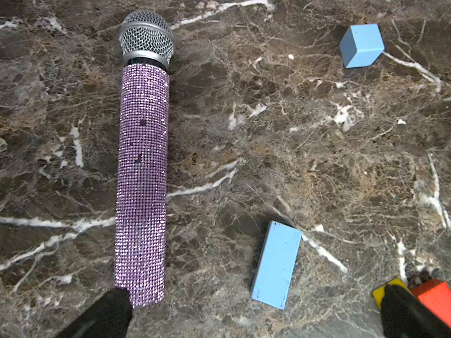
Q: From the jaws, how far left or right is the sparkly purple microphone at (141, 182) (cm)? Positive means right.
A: -8.5
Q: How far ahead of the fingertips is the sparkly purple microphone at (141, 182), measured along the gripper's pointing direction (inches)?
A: 4.2
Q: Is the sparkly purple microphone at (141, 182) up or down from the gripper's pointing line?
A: down
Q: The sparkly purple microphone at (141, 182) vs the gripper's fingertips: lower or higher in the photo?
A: higher
